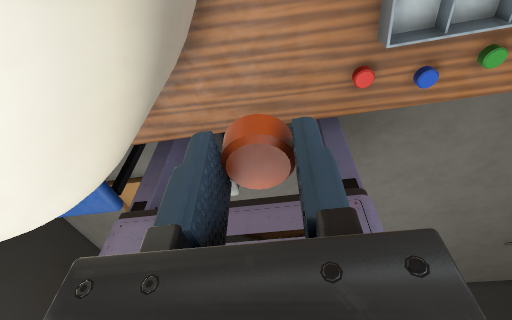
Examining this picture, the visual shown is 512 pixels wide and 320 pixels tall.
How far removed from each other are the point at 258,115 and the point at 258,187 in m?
0.04

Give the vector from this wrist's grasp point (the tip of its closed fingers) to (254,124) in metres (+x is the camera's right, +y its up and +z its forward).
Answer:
(-0.002, 0.013, -0.012)

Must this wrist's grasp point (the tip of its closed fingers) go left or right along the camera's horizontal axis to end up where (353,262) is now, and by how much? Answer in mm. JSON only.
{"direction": "right", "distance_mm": 21}

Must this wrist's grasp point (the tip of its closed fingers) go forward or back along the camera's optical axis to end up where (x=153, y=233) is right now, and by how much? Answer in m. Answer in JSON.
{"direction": "back", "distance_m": 0.049}

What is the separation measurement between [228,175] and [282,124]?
36mm

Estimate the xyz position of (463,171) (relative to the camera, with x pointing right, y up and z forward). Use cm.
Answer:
(127.9, -7.1, 163.5)

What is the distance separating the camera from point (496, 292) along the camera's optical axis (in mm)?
2626

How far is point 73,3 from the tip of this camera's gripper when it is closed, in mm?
137

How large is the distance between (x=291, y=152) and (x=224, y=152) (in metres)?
0.03

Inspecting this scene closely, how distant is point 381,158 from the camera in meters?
1.57

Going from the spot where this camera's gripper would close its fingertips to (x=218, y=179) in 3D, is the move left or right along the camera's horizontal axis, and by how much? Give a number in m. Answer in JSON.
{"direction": "left", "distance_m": 0.018}

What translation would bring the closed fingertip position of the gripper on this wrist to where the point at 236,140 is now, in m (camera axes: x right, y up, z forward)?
(-0.010, 0.006, -0.015)

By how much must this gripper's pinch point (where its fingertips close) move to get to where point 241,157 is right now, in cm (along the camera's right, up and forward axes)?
(-0.8, -0.1, -1.1)

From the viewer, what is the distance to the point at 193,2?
349 millimetres

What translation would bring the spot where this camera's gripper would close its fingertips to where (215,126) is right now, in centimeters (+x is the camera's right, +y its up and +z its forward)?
(-8.8, 6.9, 43.8)

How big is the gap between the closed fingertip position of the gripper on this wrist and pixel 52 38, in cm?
14.0

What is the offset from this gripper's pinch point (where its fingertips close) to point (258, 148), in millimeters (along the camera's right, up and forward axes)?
(0, 2, -15)

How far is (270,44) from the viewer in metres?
0.45

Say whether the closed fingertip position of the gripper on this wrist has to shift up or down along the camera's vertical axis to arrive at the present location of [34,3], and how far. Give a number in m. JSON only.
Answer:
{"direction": "up", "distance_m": 0.080}

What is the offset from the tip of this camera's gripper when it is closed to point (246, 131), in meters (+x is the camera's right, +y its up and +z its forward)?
(-0.005, 0.010, -0.014)
